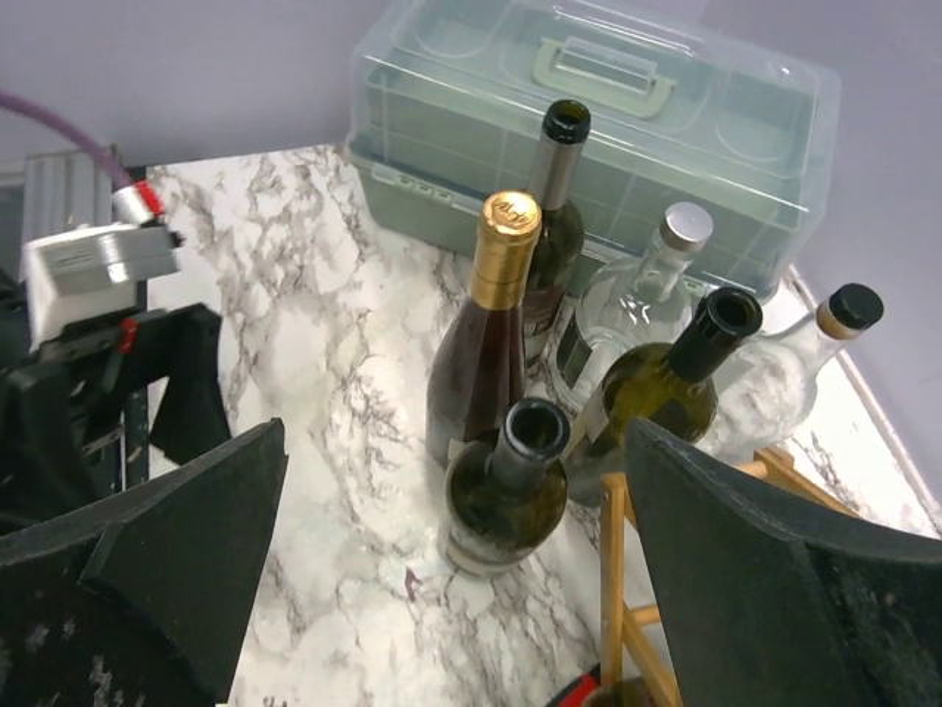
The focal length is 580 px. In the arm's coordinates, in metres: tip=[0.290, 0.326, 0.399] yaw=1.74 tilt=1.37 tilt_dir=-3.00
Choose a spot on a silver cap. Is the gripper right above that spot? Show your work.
Silver cap: pixel (685, 227)
Spot straight below the gripper: (421, 596)
Error right in the image ≈ 0.159 m
Error up in the image ≈ 0.198 m
Image right, in the arm's axes = (cos(yaw), sin(yaw)) = (cos(1.74), sin(1.74)) = (-0.168, 0.986)
Image up, in the arm's axes = (-sin(yaw), cos(yaw)) = (-0.986, -0.168)
Move = error right · image right + error up · image up = 0.159 · (-0.168, 0.986) + 0.198 · (-0.986, -0.168) = (-0.222, 0.124) m
Goal = tip + move = (0.290, 0.326) + (-0.222, 0.124) = (0.068, 0.450) m
Distance to move = √((-0.222)² + 0.124²) = 0.254 m
Lined up (within 0.02 m)? 0.254 ≥ 0.02, so no
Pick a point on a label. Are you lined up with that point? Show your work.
Label: pixel (540, 302)
Spot straight below the gripper: (421, 596)
Error right in the image ≈ 0.085 m
Error up in the image ≈ 0.205 m
Image right, in the arm's axes = (cos(yaw), sin(yaw)) = (cos(1.74), sin(1.74)) = (-0.168, 0.986)
Image up, in the arm's axes = (-sin(yaw), cos(yaw)) = (-0.986, -0.168)
Move = error right · image right + error up · image up = 0.085 · (-0.168, 0.986) + 0.205 · (-0.986, -0.168) = (-0.216, 0.049) m
Goal = tip + move = (0.290, 0.326) + (-0.216, 0.049) = (0.074, 0.375) m
Distance to move = √((-0.216)² + 0.049²) = 0.221 m
Lined up (within 0.02 m)? 0.221 ≥ 0.02, so no
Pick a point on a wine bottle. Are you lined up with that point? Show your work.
Wine bottle: pixel (658, 382)
Spot straight below the gripper: (421, 596)
Error right in the image ≈ 0.134 m
Error up in the image ≈ 0.098 m
Image right, in the arm's axes = (cos(yaw), sin(yaw)) = (cos(1.74), sin(1.74)) = (-0.168, 0.986)
Image up, in the arm's axes = (-sin(yaw), cos(yaw)) = (-0.986, -0.168)
Move = error right · image right + error up · image up = 0.134 · (-0.168, 0.986) + 0.098 · (-0.986, -0.168) = (-0.119, 0.116) m
Goal = tip + move = (0.290, 0.326) + (-0.119, 0.116) = (0.171, 0.442) m
Distance to move = √((-0.119)² + 0.116²) = 0.166 m
Lined up (within 0.02 m)? 0.166 ≥ 0.02, so no
